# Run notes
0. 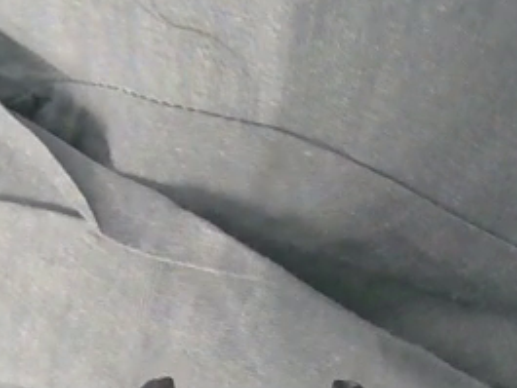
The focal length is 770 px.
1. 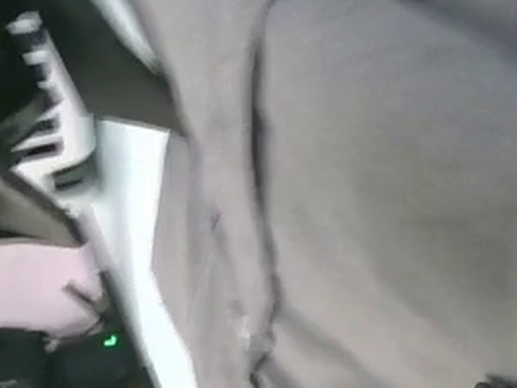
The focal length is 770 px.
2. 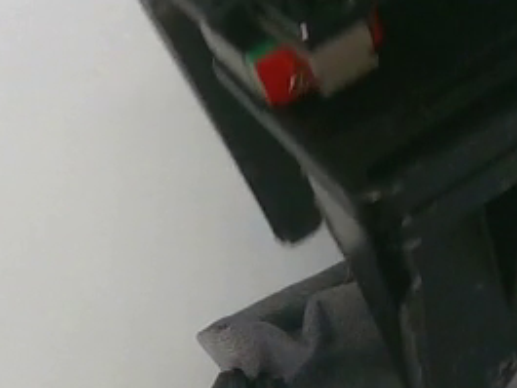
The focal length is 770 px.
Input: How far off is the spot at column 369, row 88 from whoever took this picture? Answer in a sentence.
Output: The spot at column 369, row 88 is at a depth of 0.110 meters.
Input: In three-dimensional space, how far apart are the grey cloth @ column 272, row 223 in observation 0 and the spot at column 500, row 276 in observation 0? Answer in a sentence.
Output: A straight line from the grey cloth @ column 272, row 223 in observation 0 to the spot at column 500, row 276 in observation 0 would be 0.055 meters long.
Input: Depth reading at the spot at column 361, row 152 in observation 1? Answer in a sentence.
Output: The spot at column 361, row 152 in observation 1 lies at roughly 0.160 meters from the camera.
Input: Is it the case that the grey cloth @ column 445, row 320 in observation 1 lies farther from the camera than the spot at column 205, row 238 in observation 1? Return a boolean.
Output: False
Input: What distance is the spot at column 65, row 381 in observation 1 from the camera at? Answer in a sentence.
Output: The depth of the spot at column 65, row 381 in observation 1 is 0.672 meters.
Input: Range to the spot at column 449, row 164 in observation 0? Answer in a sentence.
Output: Seen from the camera, the spot at column 449, row 164 in observation 0 lies at a depth of 0.158 meters.
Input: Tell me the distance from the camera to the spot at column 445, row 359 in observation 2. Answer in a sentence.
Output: The estimated depth of the spot at column 445, row 359 in observation 2 from the camera is 0.143 meters.
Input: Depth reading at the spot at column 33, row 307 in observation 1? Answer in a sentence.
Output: The spot at column 33, row 307 in observation 1 is at a depth of 0.972 meters.
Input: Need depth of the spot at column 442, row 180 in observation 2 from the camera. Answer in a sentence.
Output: The distance from the camera to the spot at column 442, row 180 in observation 2 comes out to 0.102 meters.
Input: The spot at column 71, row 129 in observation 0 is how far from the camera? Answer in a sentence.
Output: The depth at the spot at column 71, row 129 in observation 0 is 0.211 meters.
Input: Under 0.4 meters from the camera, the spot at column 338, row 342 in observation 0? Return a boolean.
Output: True
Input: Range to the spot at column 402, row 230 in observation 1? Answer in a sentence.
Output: Seen from the camera, the spot at column 402, row 230 in observation 1 lies at a depth of 0.154 meters.
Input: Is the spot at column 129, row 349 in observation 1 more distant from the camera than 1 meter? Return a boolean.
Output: False
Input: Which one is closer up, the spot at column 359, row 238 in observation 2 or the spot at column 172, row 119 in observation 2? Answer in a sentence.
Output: Comparing how far the spot at column 359, row 238 in observation 2 and the spot at column 172, row 119 in observation 2 are from the camera, the nearer is the spot at column 359, row 238 in observation 2.
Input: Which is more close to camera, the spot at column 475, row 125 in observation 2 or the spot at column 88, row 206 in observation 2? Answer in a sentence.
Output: The spot at column 475, row 125 in observation 2 and the spot at column 88, row 206 in observation 2 differ in depth, and the closer of them is the spot at column 475, row 125 in observation 2.
